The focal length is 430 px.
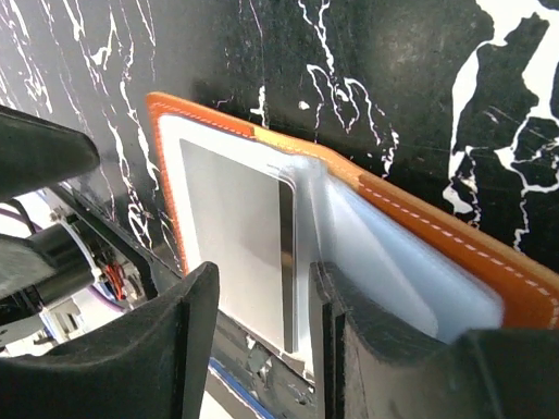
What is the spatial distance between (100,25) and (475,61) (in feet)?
0.57

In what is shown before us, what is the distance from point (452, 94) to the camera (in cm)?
9.3

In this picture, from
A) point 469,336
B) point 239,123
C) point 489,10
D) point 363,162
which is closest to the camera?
point 469,336

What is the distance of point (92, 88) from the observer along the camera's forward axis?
238 mm

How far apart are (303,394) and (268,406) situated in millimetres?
55

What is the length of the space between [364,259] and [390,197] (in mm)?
21

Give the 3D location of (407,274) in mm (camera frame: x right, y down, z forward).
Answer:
(33, 17, 109)

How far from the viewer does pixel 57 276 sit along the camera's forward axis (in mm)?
343

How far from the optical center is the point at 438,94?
9.5 cm

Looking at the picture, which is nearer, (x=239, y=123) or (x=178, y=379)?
(x=178, y=379)

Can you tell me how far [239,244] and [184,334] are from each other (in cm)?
7.5

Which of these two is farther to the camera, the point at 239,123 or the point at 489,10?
the point at 239,123

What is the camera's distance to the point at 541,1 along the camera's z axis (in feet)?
0.24

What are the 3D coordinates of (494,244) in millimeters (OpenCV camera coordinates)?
(48, 8, 95)

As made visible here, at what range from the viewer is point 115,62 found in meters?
0.20

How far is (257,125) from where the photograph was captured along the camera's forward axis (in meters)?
0.15

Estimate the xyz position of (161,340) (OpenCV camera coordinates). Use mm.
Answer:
(-22, 24, 78)

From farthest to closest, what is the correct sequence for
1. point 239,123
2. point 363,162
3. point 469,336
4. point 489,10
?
point 239,123 > point 363,162 > point 489,10 > point 469,336

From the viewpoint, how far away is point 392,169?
0.11 meters

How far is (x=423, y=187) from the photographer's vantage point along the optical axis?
10.8cm

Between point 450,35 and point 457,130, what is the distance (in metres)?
0.02

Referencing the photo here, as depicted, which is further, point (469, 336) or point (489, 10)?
point (489, 10)

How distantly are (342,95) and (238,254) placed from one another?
0.08 metres
